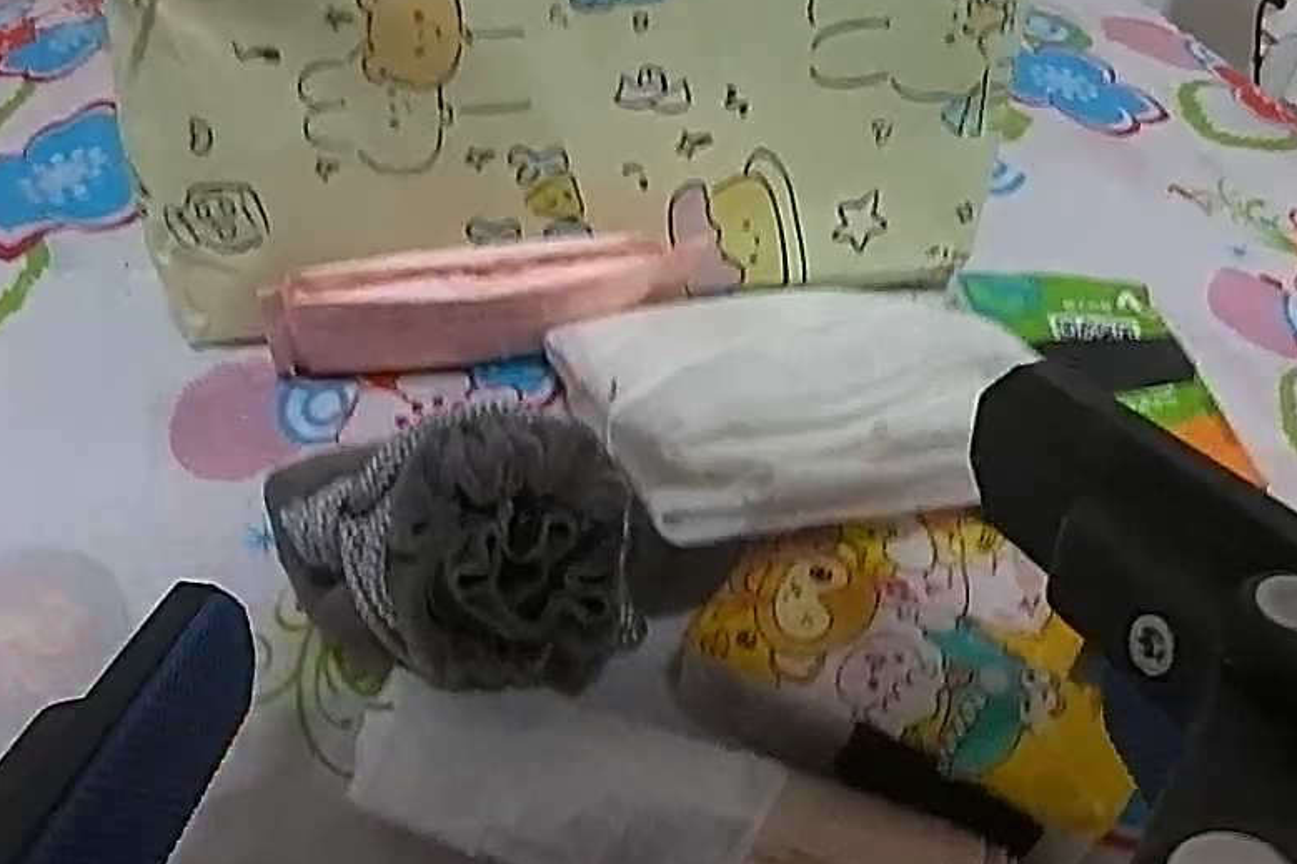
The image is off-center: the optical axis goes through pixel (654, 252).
- Tell me the x, y and z of the grey scrubby puff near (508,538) as seen from the camera, in cm, with x right, y up, z backward.
= (-2.2, -3.1, -13.2)
